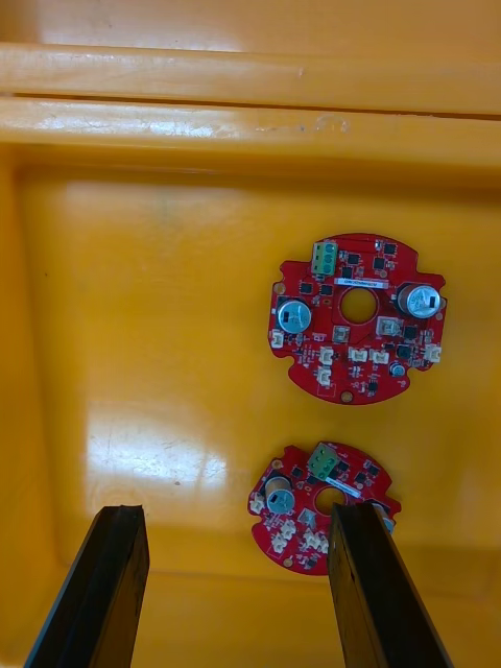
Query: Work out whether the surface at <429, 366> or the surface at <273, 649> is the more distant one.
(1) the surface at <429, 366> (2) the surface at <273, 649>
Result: (2)
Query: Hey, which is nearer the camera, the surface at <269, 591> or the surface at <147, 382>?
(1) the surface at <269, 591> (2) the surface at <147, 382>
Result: (2)
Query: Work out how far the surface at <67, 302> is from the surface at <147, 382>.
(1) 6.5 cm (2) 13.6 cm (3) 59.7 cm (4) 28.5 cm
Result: (1)
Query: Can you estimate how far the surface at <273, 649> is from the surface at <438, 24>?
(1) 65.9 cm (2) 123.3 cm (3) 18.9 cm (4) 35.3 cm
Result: (4)
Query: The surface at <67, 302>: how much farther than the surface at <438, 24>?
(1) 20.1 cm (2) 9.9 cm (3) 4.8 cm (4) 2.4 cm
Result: (3)
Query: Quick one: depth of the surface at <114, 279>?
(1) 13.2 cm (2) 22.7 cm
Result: (2)
